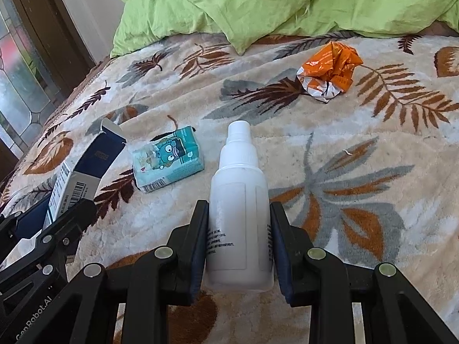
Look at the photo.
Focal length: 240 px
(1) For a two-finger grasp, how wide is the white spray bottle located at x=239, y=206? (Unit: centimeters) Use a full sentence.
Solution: The breadth of the white spray bottle located at x=239, y=206 is about 2.8 centimeters.
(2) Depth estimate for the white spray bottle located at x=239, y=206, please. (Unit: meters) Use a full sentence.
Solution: Measured from the camera, the white spray bottle located at x=239, y=206 is 0.103 meters away.
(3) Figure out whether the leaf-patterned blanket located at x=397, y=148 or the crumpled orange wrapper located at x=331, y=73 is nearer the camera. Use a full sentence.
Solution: Between the crumpled orange wrapper located at x=331, y=73 and the leaf-patterned blanket located at x=397, y=148, the one closer to the camera is the leaf-patterned blanket.
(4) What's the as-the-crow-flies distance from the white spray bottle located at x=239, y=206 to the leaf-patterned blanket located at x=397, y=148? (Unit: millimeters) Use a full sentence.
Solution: Going straight from the white spray bottle located at x=239, y=206 to the leaf-patterned blanket located at x=397, y=148 covers 186 millimeters.
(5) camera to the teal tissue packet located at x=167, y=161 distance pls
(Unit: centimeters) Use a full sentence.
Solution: The camera is separated from the teal tissue packet located at x=167, y=161 by 24.5 centimeters.
